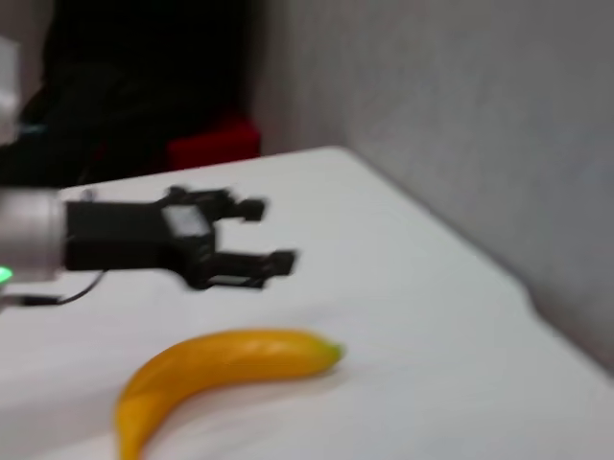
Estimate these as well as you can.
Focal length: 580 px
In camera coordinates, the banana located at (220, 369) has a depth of 48.3 centimetres.
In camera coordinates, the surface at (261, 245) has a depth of 67.4 centimetres.
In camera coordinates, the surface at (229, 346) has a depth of 49.0 centimetres.
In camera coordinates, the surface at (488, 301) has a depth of 60.4 centimetres.
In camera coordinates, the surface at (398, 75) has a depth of 76.5 centimetres.
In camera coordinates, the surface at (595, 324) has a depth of 55.3 centimetres.
